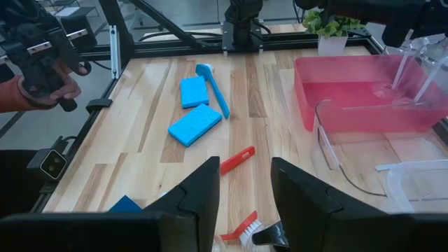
[INFO] the blue brush seen at (204,68) camera depth: 56.2cm
[INFO] length estimate for the light-blue sponge seen at (203,117): 9.9cm
[INFO] distance from camera to the light-blue sponge seen at (203,117): 46.8cm
[INFO] Distance (the light-blue sponge seen at (203,117), the blue brush seen at (204,68)): 15.7cm
